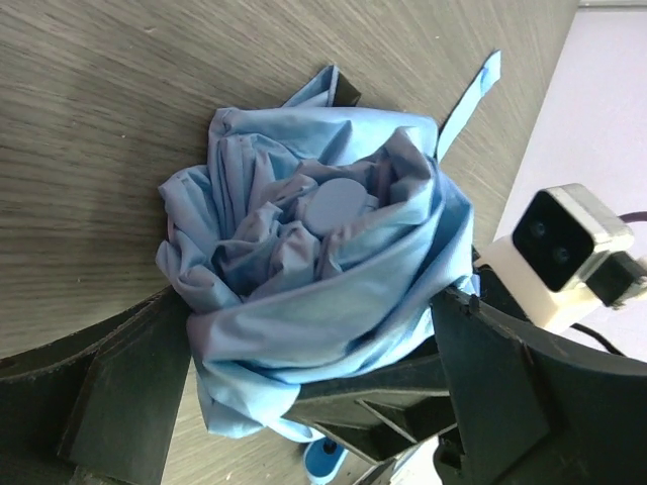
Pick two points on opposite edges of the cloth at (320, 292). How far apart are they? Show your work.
Actual size ≈ 18.3 cm
Edges: (312, 438), (333, 67)
Size in the image = √((333 - 312)² + (438 - 67)²) = 372 px
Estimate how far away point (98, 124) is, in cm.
12.0
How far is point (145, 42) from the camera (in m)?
0.12
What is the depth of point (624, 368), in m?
0.07
